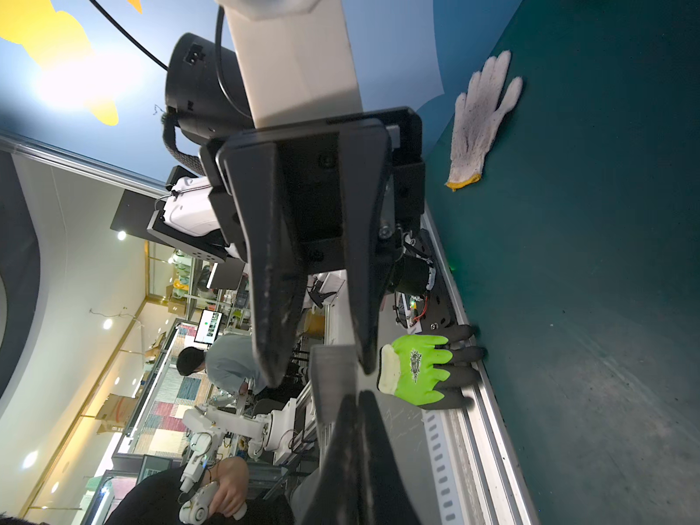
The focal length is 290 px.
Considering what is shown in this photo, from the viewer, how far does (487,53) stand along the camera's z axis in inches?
20.81

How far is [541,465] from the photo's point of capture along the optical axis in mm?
282

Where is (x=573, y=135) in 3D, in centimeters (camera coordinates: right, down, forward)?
(25.3, -13.4, 32.2)

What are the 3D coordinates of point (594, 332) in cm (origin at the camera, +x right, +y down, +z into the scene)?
(21.6, 5.7, 26.3)

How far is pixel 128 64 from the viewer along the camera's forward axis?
0.556m

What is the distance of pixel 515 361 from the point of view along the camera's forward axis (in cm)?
32.9

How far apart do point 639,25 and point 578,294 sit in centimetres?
26.3

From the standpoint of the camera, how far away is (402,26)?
522 mm

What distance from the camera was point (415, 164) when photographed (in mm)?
133

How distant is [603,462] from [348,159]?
0.987ft

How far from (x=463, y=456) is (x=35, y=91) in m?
0.988

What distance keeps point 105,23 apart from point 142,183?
0.336 metres

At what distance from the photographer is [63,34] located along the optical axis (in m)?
0.522

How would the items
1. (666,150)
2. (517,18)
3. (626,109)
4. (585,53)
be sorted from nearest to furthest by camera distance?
(666,150) → (626,109) → (585,53) → (517,18)

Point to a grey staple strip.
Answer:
[332, 377]

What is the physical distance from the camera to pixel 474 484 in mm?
343

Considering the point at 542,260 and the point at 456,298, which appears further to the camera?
the point at 456,298

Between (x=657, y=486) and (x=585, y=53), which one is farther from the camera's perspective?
(x=585, y=53)
